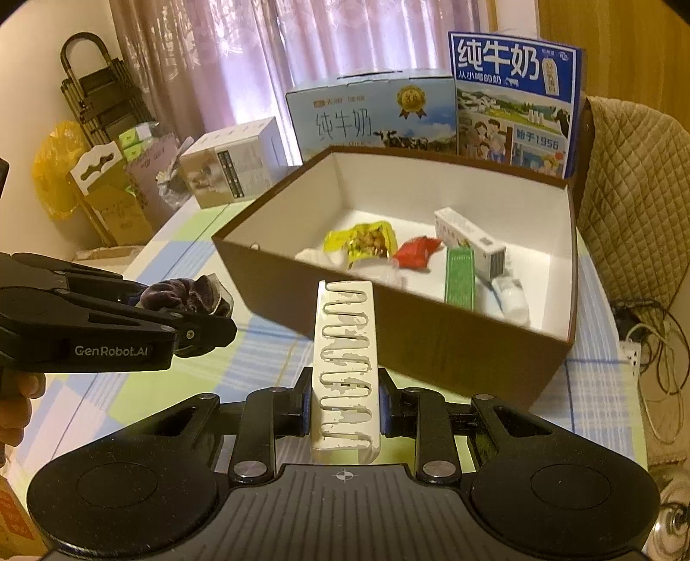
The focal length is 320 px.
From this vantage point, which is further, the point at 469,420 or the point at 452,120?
the point at 452,120

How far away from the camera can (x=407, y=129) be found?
1.562 ft

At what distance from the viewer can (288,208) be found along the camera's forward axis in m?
0.413

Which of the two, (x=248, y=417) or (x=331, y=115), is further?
(x=331, y=115)

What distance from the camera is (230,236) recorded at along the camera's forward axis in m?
0.341

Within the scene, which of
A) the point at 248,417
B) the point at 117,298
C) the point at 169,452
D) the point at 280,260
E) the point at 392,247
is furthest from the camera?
the point at 392,247

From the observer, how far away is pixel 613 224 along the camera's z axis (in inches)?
19.07

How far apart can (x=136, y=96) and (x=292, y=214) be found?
6.376 ft

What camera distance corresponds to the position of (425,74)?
41.5 centimetres

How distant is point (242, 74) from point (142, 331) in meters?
1.651

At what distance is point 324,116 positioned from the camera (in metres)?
0.476

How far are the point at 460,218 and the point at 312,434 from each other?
0.362 metres

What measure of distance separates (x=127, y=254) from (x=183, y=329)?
133.8 cm

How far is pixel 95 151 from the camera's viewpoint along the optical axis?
3.615 ft

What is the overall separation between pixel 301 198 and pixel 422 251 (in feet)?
0.592

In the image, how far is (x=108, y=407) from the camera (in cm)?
32.4

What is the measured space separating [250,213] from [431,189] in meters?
0.243

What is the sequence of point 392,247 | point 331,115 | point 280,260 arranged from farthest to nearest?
point 331,115
point 392,247
point 280,260

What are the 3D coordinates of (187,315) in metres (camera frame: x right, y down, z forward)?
(-0.086, 0.009, 0.162)

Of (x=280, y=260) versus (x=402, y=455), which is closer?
(x=402, y=455)

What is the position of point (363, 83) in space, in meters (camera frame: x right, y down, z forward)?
(0.029, -0.340, 0.426)

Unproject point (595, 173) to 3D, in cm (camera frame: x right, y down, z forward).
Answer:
(48.4, -24.3, 44.9)

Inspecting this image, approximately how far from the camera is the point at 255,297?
360 millimetres
